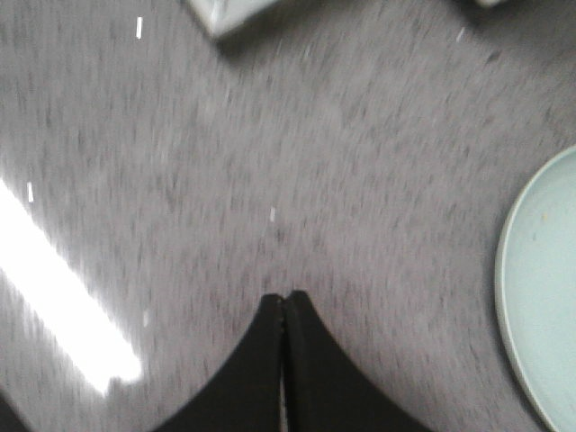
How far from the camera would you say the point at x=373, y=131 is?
About 28 cm

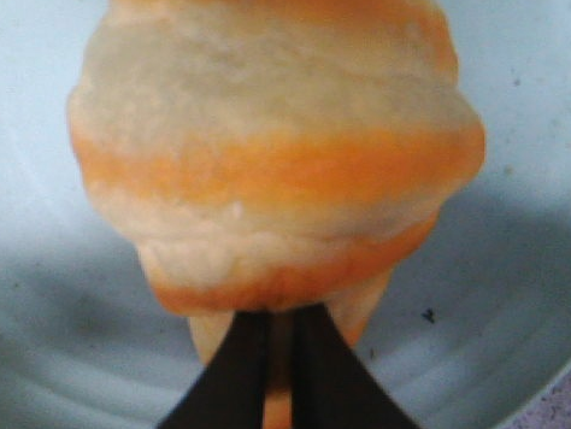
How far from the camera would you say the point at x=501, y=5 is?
About 15 cm

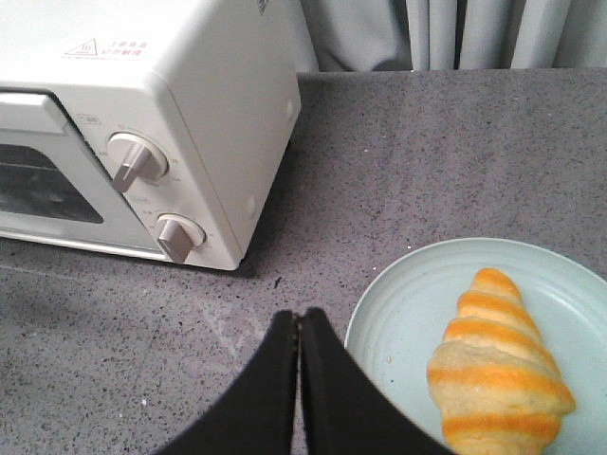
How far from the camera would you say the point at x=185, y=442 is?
About 6 cm

